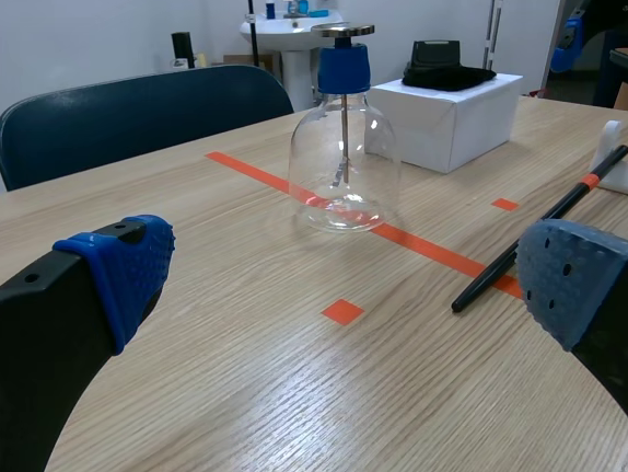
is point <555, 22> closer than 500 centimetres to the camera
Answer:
Yes.
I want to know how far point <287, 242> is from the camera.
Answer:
I'd estimate 34.9 centimetres.
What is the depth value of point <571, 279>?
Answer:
Maybe 9.1 centimetres.
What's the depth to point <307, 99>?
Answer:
About 250.2 centimetres from the camera.
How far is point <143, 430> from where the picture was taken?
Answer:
It's roughly 20.1 centimetres from the lens.
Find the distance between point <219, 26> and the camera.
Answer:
It's 217.1 centimetres away.
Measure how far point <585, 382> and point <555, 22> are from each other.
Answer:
Somewhere around 294.6 centimetres.
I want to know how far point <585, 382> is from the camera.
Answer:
Depth: 22.2 centimetres.
